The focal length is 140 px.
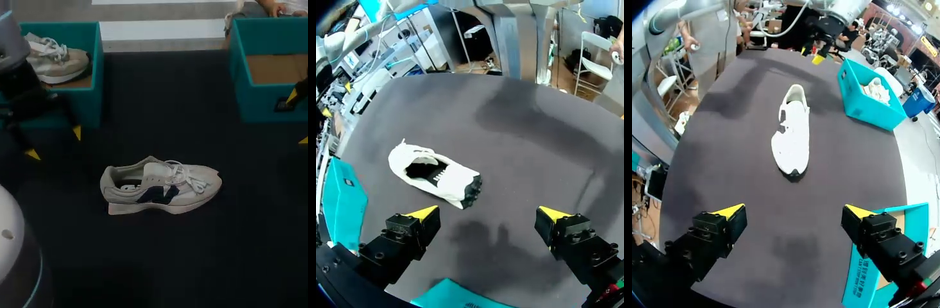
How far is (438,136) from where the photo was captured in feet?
1.319

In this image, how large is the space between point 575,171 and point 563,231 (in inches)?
10.60

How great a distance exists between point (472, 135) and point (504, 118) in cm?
10.0

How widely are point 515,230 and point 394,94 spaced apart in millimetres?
843

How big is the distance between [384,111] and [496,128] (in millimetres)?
627

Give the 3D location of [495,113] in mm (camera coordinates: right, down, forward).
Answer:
(72, -115, 372)

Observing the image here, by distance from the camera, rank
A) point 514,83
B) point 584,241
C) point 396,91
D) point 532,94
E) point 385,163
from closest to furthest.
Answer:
point 584,241 → point 532,94 → point 514,83 → point 385,163 → point 396,91

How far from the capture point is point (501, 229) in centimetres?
25.2

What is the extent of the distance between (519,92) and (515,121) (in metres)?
0.120

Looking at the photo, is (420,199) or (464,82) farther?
(464,82)

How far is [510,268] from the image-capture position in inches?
8.11

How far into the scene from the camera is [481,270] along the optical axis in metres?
0.222

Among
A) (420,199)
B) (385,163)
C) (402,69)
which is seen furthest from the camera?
(402,69)

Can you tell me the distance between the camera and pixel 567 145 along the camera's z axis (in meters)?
0.274

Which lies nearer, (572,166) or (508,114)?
(572,166)

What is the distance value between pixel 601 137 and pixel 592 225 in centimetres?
24.2

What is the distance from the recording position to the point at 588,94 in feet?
3.446

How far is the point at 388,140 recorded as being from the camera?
48.7 centimetres

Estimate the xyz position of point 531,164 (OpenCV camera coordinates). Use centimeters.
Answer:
(13.9, 2.3, 28.7)

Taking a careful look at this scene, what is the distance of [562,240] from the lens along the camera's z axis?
53 mm

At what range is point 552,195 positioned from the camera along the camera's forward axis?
0.244 m

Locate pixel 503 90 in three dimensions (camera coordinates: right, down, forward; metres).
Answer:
(0.105, -0.209, 0.402)

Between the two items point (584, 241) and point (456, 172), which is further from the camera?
point (456, 172)
